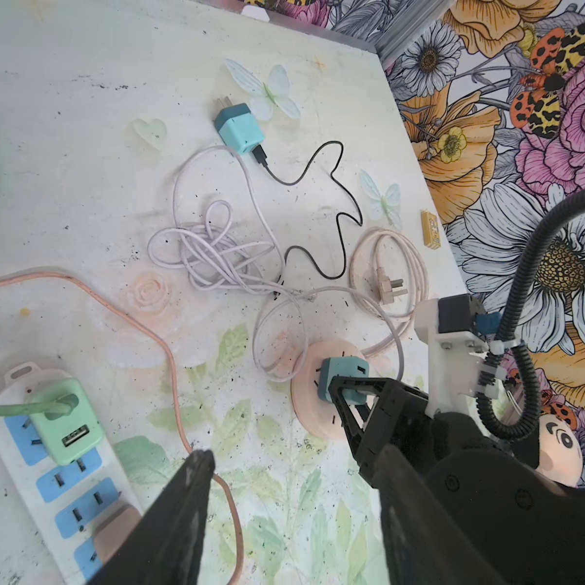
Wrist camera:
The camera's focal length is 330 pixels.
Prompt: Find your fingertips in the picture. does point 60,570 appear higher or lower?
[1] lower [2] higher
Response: 1

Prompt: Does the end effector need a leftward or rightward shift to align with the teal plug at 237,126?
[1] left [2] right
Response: 1

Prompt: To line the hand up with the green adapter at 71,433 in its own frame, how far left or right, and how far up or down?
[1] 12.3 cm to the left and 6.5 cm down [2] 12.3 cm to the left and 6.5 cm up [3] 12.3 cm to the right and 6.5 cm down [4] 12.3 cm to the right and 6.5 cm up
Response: 1

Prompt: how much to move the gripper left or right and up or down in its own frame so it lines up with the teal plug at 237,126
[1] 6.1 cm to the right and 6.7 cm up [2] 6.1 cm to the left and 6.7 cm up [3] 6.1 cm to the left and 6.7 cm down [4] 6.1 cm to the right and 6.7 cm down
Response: 2

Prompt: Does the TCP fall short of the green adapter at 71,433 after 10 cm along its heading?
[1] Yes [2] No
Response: 2

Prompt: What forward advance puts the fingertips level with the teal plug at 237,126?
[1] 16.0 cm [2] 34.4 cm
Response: 2

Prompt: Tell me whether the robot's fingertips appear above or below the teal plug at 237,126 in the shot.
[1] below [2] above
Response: 1

